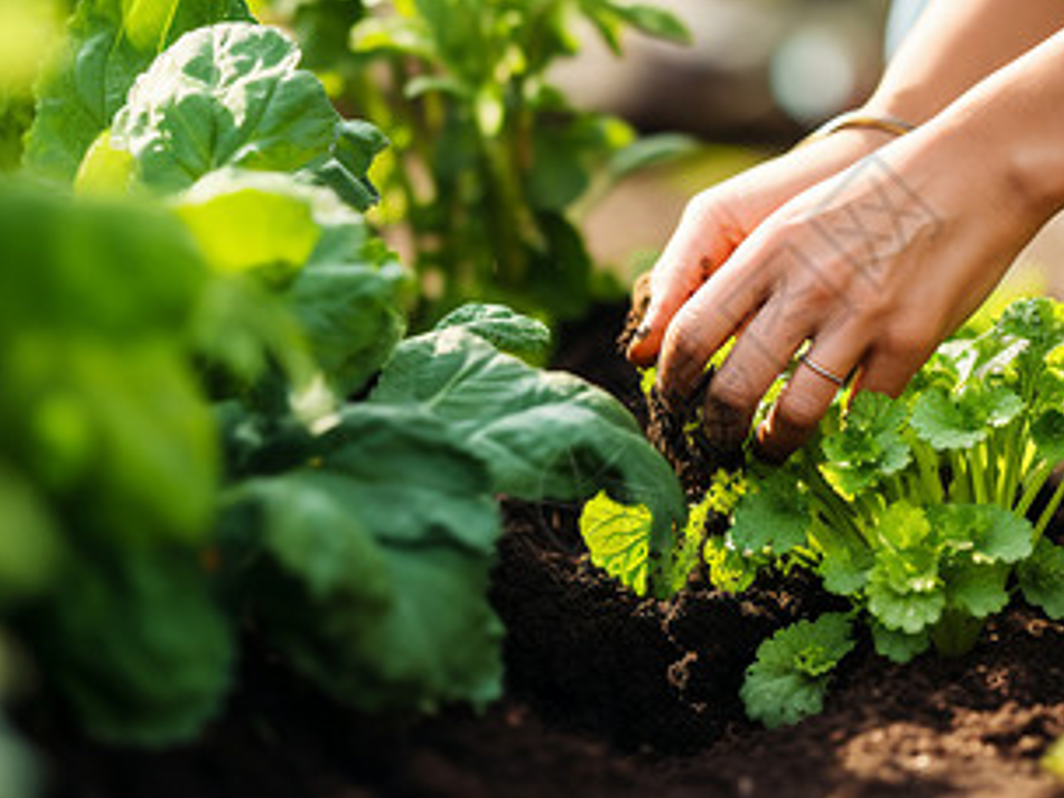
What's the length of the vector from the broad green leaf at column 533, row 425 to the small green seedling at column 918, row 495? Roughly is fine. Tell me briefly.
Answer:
About 0.21 m.
